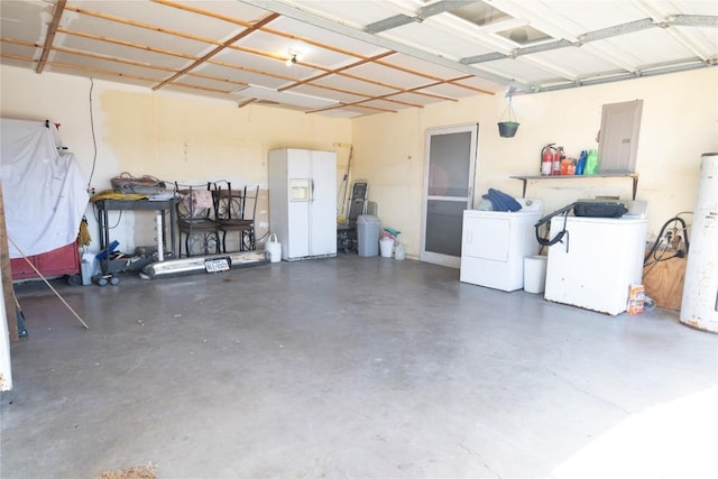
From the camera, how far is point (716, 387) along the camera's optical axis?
2635 mm

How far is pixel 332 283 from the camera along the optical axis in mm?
5281

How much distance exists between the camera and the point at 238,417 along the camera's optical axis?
2.21m

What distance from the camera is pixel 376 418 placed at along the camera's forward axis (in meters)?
2.22

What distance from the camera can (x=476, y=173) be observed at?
6.01 m

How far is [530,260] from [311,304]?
106 inches

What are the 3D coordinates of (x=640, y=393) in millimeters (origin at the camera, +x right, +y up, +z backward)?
(1758, -961, -2537)

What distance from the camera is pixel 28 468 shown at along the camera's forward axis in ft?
5.87

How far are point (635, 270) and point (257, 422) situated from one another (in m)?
4.08

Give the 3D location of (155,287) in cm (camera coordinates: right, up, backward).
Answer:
(-246, -58, -491)

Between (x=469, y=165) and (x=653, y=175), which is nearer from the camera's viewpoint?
(x=653, y=175)

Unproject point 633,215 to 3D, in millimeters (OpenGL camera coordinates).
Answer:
(2895, 249, -4281)

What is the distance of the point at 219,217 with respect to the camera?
21.6ft

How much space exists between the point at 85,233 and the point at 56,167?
0.89 metres

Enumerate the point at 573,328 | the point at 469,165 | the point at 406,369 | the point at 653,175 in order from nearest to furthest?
1. the point at 406,369
2. the point at 573,328
3. the point at 653,175
4. the point at 469,165

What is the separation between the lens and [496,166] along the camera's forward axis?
228 inches

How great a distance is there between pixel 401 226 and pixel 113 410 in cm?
562

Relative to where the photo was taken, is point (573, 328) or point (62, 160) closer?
point (573, 328)

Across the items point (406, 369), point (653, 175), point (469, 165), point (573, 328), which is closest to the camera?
point (406, 369)

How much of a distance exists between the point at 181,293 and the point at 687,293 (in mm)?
5215

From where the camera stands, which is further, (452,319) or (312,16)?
(452,319)

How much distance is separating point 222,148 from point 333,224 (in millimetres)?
2256

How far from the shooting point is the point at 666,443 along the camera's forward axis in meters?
2.05
